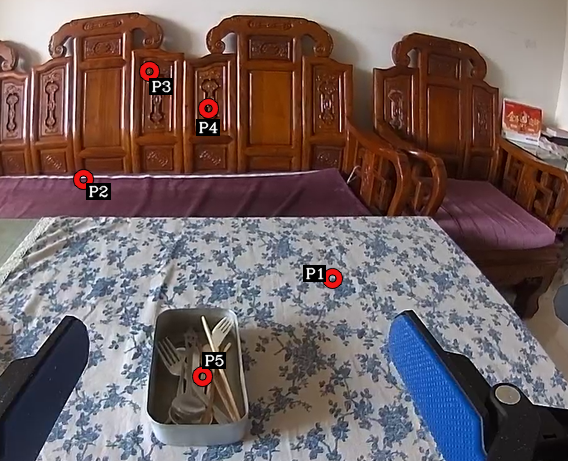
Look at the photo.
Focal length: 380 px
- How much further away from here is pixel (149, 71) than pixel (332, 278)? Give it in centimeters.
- around 61.5 cm
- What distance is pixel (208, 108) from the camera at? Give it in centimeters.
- around 143.2 cm
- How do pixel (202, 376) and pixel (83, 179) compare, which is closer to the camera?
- pixel (202, 376)
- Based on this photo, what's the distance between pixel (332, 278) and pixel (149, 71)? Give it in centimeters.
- around 115.3 cm
